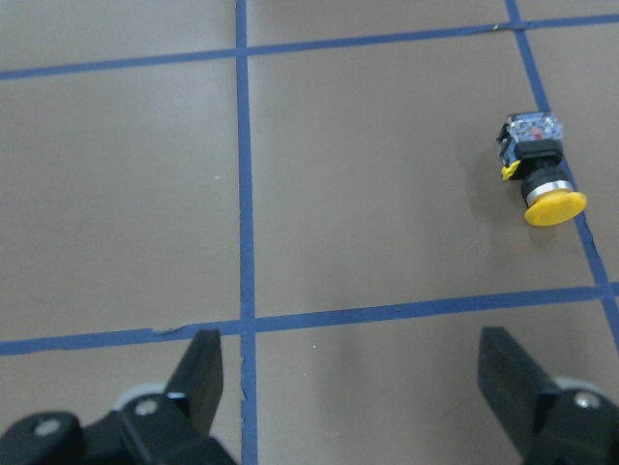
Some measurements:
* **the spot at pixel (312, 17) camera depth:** 40.4 cm.
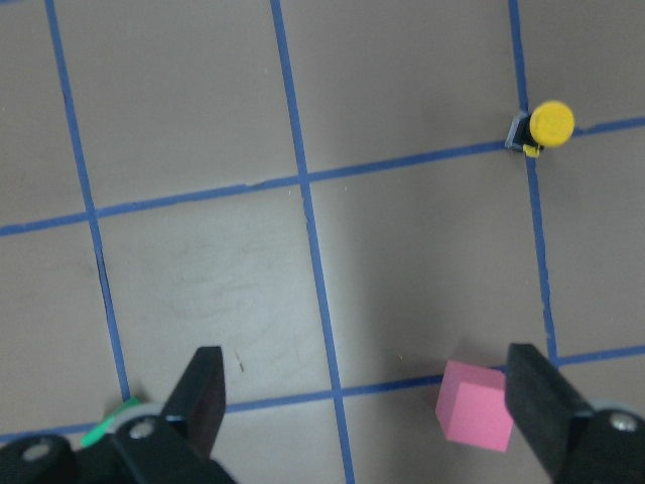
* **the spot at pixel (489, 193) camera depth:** 49.7 cm.
